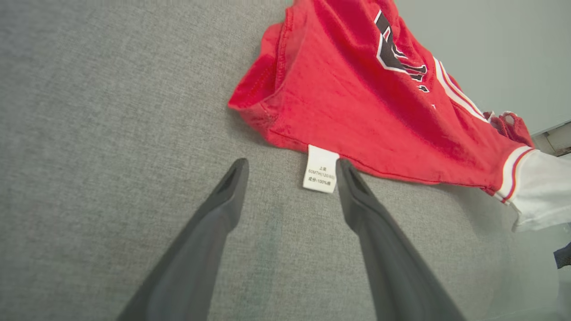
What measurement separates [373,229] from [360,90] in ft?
0.578

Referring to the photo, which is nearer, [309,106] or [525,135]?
[309,106]

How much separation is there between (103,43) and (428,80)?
1.198 ft

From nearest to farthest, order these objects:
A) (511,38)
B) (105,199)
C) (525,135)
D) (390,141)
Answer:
(105,199) < (390,141) < (525,135) < (511,38)

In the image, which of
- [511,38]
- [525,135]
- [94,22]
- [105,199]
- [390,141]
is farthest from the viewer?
[511,38]

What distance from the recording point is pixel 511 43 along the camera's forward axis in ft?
2.255

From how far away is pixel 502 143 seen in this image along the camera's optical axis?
277 mm

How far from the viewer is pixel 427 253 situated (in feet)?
0.638

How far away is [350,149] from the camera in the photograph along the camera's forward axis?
176mm

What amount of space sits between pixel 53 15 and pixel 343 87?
206mm

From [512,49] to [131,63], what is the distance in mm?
1090

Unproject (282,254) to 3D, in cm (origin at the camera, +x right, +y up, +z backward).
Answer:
(-0.2, -6.1, -13.2)

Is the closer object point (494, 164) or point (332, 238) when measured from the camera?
point (332, 238)

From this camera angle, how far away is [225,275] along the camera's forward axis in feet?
0.376

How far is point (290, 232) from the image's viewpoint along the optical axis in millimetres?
138

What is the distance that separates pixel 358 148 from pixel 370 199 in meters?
0.108

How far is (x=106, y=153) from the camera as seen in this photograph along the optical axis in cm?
10.4

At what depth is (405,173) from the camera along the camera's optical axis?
20.1cm

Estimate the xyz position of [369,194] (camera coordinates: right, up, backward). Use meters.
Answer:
(0.032, -0.016, -0.083)

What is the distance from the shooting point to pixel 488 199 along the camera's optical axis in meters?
0.290

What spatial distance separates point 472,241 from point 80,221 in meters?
0.343

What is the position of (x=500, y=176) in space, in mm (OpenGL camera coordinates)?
(232, -24, -225)

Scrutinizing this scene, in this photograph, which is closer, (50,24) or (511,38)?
(50,24)
